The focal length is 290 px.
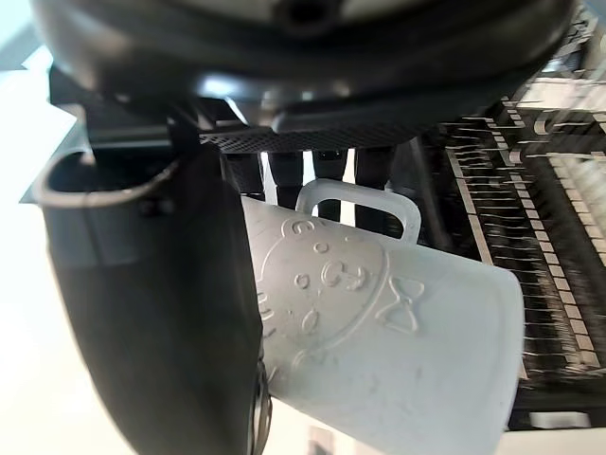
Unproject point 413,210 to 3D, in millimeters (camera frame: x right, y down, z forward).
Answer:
(43, -9, 114)

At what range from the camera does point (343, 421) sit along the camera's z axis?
72mm

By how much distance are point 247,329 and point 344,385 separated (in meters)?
0.031

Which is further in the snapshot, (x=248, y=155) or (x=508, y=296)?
(x=248, y=155)

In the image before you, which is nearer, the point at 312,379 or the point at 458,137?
the point at 312,379

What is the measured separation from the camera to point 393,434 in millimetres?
69

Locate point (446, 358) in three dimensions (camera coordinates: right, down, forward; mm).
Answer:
(37, 34, 75)

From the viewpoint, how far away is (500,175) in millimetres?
521

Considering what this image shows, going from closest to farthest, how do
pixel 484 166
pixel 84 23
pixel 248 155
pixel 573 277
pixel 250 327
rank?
1. pixel 84 23
2. pixel 250 327
3. pixel 248 155
4. pixel 573 277
5. pixel 484 166

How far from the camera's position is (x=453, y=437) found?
6.7cm

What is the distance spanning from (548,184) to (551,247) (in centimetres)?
13.6

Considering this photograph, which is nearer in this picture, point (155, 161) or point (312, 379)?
point (155, 161)

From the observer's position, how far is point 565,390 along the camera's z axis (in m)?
0.336

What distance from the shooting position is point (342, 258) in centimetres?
9.3

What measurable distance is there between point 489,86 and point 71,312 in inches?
3.25

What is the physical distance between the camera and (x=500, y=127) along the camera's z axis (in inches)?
22.71

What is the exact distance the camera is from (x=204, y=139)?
0.069 meters

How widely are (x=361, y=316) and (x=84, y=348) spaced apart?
0.064 metres

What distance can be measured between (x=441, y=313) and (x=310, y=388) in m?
0.042

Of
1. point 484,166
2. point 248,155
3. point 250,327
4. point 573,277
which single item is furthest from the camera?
point 484,166

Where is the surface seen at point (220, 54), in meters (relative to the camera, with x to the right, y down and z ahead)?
(-0.013, -0.027, 0.044)

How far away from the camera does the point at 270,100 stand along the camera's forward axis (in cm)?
5.1
